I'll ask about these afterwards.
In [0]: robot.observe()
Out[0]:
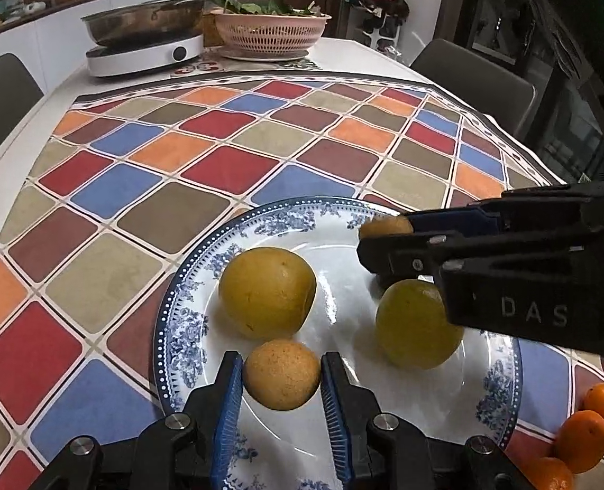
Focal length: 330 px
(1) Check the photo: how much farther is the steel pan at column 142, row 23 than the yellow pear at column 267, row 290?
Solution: From the viewpoint, the steel pan at column 142, row 23 is farther than the yellow pear at column 267, row 290 by approximately 28.4 cm.
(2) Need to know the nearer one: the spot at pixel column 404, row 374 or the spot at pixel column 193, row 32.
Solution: When the spot at pixel column 404, row 374 and the spot at pixel column 193, row 32 are compared by distance to the camera, the closer is the spot at pixel column 404, row 374.
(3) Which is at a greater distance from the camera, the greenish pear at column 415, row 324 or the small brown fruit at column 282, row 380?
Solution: As for the greenish pear at column 415, row 324 and the small brown fruit at column 282, row 380, the farther away is the greenish pear.
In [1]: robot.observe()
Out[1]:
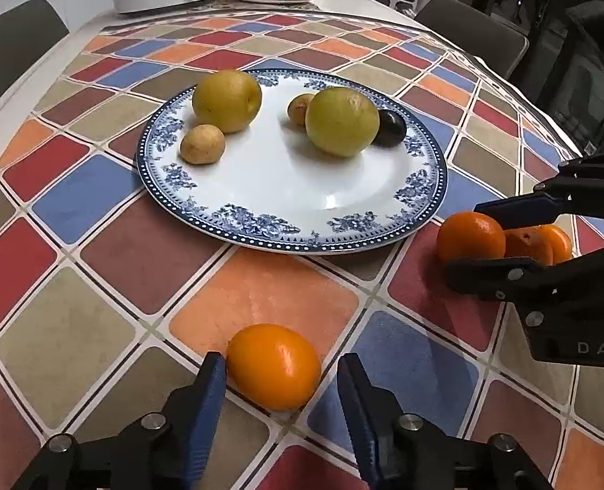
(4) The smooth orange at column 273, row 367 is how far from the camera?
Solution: The depth of the smooth orange at column 273, row 367 is 10.7 cm.
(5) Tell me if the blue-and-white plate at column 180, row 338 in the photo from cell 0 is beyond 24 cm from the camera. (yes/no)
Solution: no
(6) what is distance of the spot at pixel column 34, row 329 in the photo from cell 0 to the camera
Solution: From the look of it, the spot at pixel column 34, row 329 in the photo from cell 0 is 15.0 cm from the camera.
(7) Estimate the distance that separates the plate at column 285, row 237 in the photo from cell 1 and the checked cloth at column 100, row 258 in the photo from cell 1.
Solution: From the plate at column 285, row 237 in the photo from cell 1 to the checked cloth at column 100, row 258 in the photo from cell 1 it is 10.2 cm.
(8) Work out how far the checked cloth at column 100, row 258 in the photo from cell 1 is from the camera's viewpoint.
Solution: The range from the camera to the checked cloth at column 100, row 258 in the photo from cell 1 is 15.3 cm.
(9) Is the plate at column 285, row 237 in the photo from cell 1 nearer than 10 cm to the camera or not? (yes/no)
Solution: no
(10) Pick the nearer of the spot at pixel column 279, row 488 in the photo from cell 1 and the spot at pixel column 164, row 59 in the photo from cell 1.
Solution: Between the spot at pixel column 164, row 59 in the photo from cell 1 and the spot at pixel column 279, row 488 in the photo from cell 1, the nearer to the camera turns out to be the spot at pixel column 279, row 488 in the photo from cell 1.
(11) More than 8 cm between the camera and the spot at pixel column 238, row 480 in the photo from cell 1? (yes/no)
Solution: yes
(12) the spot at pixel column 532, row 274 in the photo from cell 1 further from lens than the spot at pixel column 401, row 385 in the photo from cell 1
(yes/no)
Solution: no
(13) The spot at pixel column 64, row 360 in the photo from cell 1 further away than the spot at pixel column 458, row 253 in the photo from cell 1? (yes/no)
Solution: no
